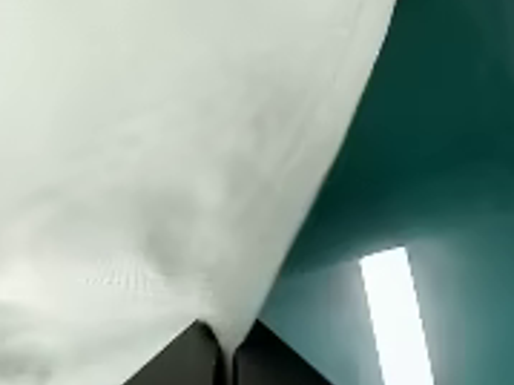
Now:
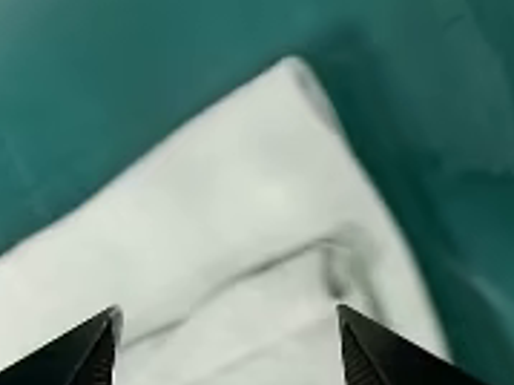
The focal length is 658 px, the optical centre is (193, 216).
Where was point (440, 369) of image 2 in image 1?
on the gripper
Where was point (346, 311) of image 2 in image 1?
on the gripper
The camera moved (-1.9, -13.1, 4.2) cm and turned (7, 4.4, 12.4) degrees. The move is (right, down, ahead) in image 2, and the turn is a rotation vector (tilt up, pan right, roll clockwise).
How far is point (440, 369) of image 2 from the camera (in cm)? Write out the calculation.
In image 1: it moves with the camera, so can't triangulate
Depth ≈ 14.6 cm
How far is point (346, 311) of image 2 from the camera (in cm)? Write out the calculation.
In image 1: it moves with the camera, so can't triangulate
Depth ≈ 18.8 cm
